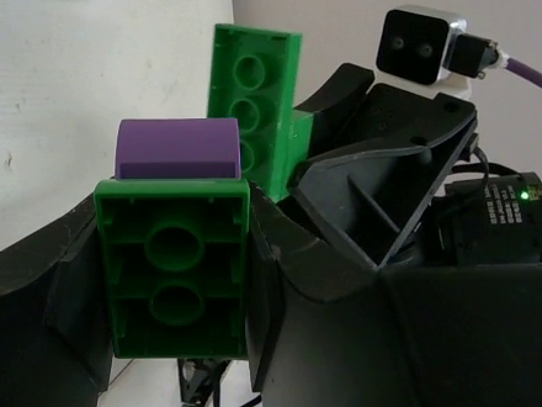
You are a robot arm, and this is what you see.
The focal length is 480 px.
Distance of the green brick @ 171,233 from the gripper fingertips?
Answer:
~0.034 metres
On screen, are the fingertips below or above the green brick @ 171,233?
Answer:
above
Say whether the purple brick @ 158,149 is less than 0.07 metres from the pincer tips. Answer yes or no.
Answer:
yes
